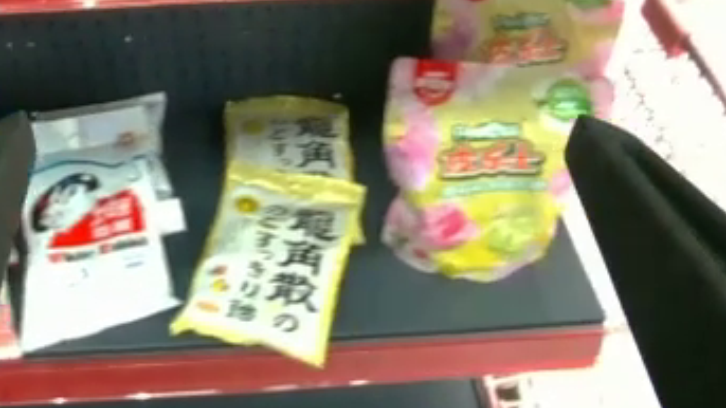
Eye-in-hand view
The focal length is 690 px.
Query: the camera and the spot at [625, 43] more than 40 cm apart?
Result: Yes
Query: Could you estimate how far the spot at [473, 149] is from the camera in cm?
Result: 59.2 cm
Query: How distant is the spot at [293, 68] from the spot at [466, 161] in cm?
Result: 24.9 cm
Query: how far the spot at [64, 286] from the spot at [625, 43]
Answer in cm.
Result: 56.2 cm
Query: Looking at this photo, what's the depth of the spot at [293, 68] in cm?
Result: 75.2 cm
